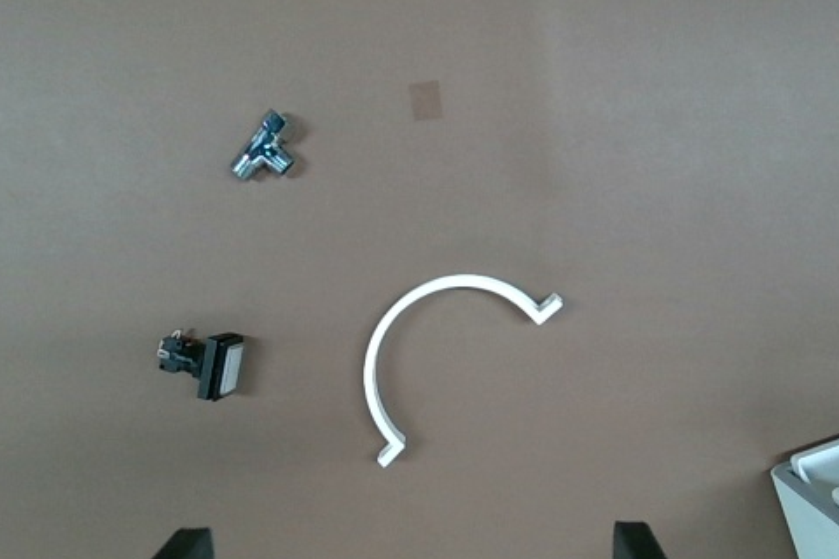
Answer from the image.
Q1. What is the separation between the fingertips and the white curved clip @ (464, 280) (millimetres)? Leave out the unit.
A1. 391

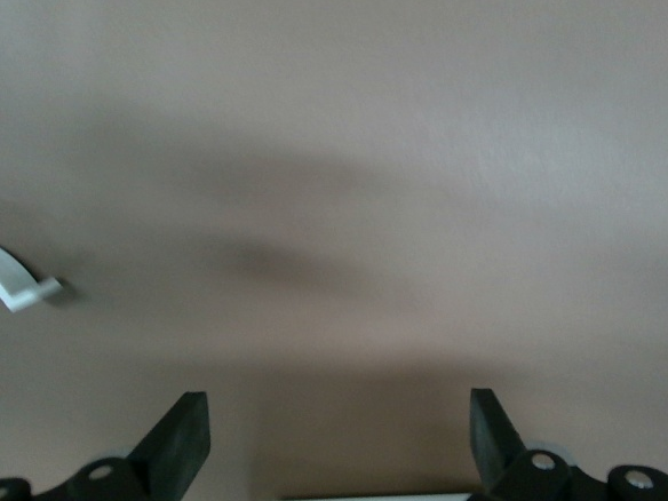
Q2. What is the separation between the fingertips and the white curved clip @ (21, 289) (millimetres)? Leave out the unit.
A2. 294

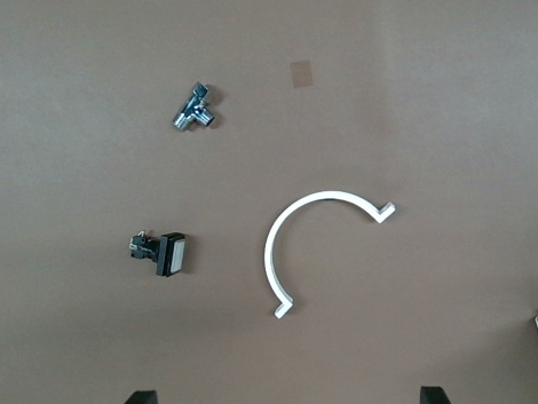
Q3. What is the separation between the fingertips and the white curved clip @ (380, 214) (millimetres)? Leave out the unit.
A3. 387

